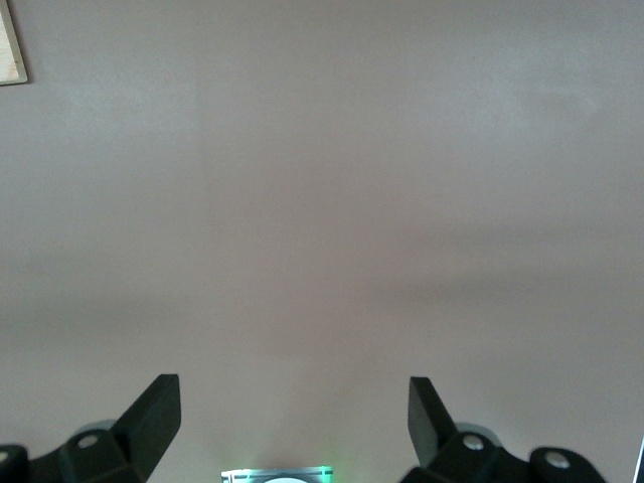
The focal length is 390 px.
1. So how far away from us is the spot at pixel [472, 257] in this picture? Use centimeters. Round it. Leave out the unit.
61
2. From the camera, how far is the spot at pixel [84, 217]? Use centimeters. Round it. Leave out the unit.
57
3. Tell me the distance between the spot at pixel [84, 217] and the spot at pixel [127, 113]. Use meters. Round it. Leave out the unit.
0.17
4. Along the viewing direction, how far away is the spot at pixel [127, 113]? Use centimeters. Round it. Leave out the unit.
54
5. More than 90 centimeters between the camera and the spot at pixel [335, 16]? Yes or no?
no
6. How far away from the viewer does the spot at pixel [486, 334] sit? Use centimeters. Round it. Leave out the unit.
64
